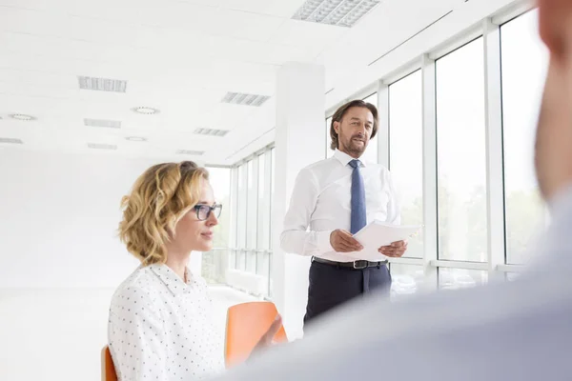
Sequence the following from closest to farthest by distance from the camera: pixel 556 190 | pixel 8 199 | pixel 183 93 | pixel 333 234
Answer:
pixel 556 190 < pixel 333 234 < pixel 183 93 < pixel 8 199

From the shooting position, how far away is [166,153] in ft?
39.2

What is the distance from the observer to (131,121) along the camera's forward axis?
8.80m

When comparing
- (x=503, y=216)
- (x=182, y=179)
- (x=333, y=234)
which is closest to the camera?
(x=182, y=179)

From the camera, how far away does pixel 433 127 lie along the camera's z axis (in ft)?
17.9

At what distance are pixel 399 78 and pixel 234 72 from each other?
1.80 meters

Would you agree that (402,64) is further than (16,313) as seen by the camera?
No

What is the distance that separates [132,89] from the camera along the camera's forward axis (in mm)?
6926

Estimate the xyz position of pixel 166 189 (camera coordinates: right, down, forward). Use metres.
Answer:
(-0.37, 0.00, 1.75)

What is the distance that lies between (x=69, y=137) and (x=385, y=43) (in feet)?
23.0

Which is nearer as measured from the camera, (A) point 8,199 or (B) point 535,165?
(B) point 535,165

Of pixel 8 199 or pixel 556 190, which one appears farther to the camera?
pixel 8 199

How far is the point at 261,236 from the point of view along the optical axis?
11.2 metres

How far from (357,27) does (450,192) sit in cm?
172

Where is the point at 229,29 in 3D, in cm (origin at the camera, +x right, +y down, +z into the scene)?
(-50, -142, 496)

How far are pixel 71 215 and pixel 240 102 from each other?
6.70 metres

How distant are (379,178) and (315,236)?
0.52 meters

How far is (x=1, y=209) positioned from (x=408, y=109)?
31.3ft

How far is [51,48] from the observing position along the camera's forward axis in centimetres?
548

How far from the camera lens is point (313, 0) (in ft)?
14.5

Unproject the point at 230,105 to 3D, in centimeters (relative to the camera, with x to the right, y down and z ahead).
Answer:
(-75, -114, 757)

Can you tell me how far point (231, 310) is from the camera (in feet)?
6.33

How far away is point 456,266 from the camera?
16.0 ft
